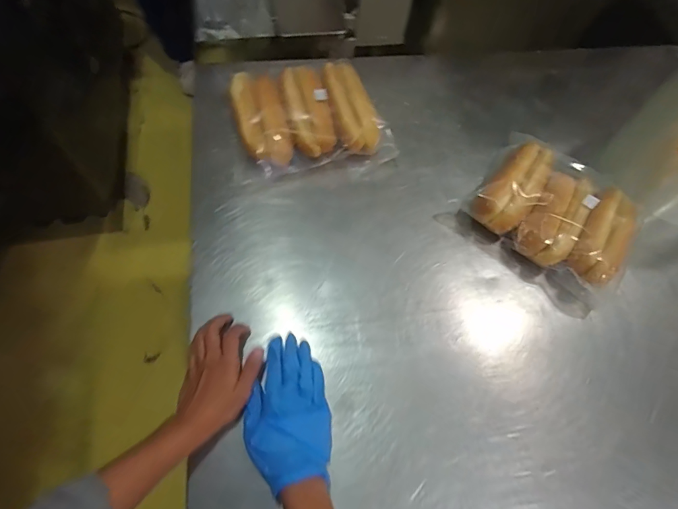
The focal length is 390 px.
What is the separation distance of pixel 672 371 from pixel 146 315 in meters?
1.586

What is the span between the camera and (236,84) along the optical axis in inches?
24.53

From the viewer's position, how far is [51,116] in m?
1.229

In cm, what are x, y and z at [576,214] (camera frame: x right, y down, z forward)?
(34.6, -5.9, 56.8)

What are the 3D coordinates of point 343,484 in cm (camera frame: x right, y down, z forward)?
(0.6, 26.6, 44.9)

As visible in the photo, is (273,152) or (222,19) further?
(222,19)

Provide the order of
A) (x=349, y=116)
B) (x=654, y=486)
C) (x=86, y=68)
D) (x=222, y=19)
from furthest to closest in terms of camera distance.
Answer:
(x=86, y=68) → (x=222, y=19) → (x=349, y=116) → (x=654, y=486)

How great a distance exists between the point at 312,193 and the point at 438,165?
21.7 centimetres

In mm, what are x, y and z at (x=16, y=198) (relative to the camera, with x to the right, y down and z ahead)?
(-1049, -183, 1258)

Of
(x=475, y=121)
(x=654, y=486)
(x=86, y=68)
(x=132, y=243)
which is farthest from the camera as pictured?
(x=132, y=243)

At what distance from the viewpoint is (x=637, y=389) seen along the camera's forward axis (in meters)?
0.514

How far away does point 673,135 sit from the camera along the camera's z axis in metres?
0.580

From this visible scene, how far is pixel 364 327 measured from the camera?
1.734 ft

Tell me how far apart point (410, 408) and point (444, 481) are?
0.282ft

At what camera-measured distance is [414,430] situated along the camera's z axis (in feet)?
1.548

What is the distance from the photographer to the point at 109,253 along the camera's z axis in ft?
5.032

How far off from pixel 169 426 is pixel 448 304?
379mm

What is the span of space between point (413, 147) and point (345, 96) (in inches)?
5.60

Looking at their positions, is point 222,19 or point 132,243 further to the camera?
point 132,243

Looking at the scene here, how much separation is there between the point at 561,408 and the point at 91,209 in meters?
1.713

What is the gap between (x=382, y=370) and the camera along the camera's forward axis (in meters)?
0.503

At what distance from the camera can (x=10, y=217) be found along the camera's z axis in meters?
1.295

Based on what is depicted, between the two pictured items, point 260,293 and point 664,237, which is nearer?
point 260,293
